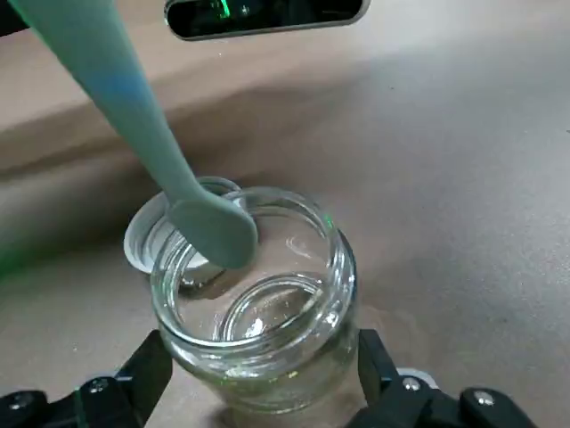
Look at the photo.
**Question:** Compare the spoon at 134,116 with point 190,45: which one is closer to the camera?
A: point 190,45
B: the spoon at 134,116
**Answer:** B

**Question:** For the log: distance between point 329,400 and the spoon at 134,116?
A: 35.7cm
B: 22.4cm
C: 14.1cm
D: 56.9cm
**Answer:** C

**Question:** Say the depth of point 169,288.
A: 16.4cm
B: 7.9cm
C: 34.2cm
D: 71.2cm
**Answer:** A

